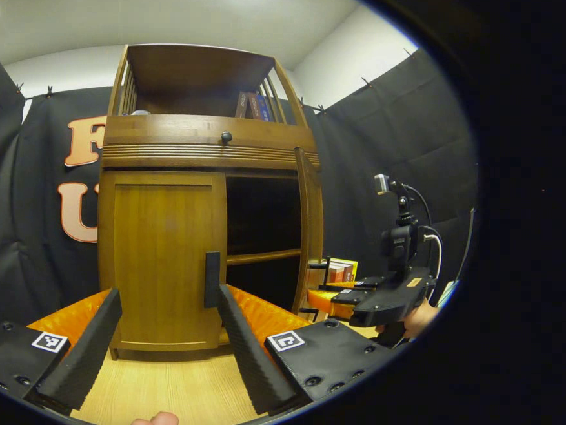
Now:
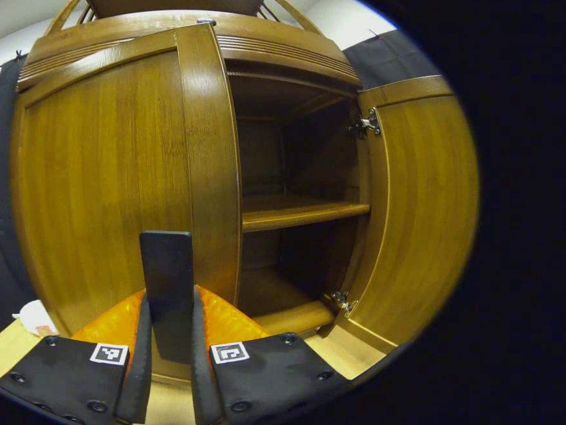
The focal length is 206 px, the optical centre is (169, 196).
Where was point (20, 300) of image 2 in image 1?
[32, 318]
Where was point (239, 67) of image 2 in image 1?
[238, 171]
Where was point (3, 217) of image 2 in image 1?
[28, 244]
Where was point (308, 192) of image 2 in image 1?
[280, 239]
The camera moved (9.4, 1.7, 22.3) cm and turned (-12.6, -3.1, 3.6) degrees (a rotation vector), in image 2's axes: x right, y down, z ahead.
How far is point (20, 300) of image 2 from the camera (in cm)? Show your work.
In image 1: (32, 318)
Lens distortion: too large to triangulate
Depth ≈ 69.4 cm
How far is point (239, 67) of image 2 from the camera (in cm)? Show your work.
In image 1: (238, 171)
Lens distortion: too large to triangulate
Depth ≈ 21.8 cm
